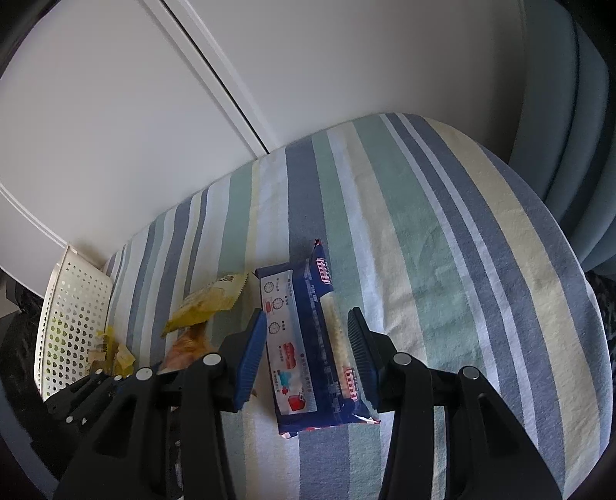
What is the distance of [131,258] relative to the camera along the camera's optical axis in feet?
0.96

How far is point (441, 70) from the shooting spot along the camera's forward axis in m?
0.18

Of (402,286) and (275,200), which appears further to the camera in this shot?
(275,200)

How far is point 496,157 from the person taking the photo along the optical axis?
0.14 meters

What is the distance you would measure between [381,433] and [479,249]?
122 millimetres

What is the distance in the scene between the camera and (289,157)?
0.23 metres

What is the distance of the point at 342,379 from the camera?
0.10 m

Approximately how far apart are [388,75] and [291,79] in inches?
4.13

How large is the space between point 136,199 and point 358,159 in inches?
11.81

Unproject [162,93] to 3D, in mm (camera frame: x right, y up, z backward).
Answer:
(-152, 166, -172)

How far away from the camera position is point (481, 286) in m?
0.11

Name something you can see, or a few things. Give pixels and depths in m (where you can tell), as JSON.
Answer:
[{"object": "blue packet", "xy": [300, 308]}, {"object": "striped cloth", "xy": [443, 250], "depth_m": 0.133}]

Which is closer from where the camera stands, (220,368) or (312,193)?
(220,368)

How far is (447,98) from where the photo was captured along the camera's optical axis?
0.21 meters

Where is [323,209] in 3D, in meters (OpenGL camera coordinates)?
(0.012, 0.035, -0.189)

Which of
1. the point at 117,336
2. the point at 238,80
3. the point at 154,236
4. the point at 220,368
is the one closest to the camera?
the point at 220,368

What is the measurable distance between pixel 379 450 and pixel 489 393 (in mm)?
72

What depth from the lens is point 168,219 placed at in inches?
11.15
